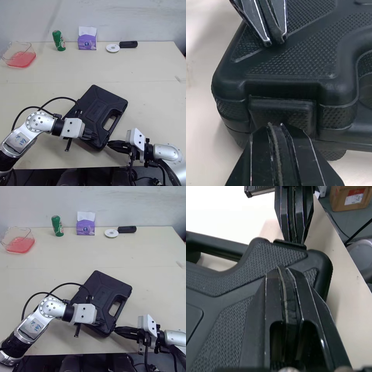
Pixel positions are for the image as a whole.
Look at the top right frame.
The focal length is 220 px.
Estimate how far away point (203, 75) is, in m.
0.213
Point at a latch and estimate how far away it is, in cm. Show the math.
Location: (281, 106)
Edges: (250, 113), (315, 118)
Span in the image = √((315 - 250)² + (118 - 113)²) = 65 px
Physical span ≈ 3.0 cm
Distance = focal length · physical span / span in the image = 220 · 3.0 / 65 = 10.2 cm
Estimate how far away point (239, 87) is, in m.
0.099
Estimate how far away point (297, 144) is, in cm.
7.4
